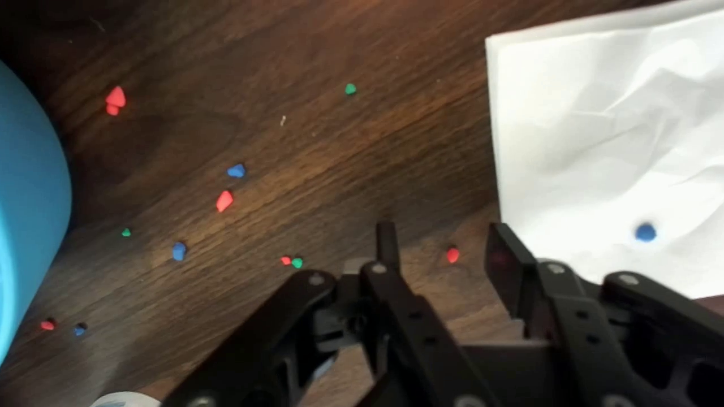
Work out how far the white napkin at pixel (565, 146) is from the camera's viewpoint. A rough figure will do. Answer: Around 16 cm.
Work out how far the point at (90, 131) is from the camera's viewpoint. A rough figure will do. Answer: Around 18 cm.
Work out how far the point at (602, 265) is from the camera's viewpoint. A rough figure will do. Answer: Around 18 cm.
Work out how far the point at (564, 270) is from the camera's viewpoint. A rough figure will do. Answer: Around 13 cm.
Work out how far the point at (580, 328) is from the camera's viewpoint. A rough figure will do. Answer: Around 9 cm.
Work out how far the point at (216, 147) is from the camera's viewpoint. A rough figure will do. Answer: Around 18 cm.
Tell me which of the point at (153, 325) and the point at (706, 278) is more distant from the lens. Answer: The point at (153, 325).
